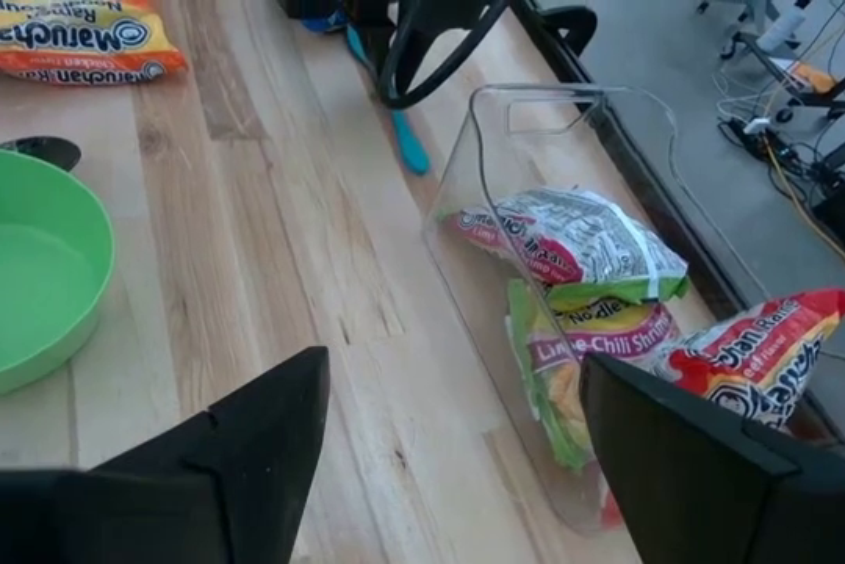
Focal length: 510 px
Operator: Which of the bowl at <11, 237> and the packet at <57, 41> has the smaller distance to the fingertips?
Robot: The answer is the bowl.
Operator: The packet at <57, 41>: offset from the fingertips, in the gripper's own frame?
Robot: Move the gripper 0.227 m to the left, 0.087 m up and 0.245 m forward.
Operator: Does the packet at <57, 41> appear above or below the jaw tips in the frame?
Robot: In the frame, the packet at <57, 41> is above the jaw tips.
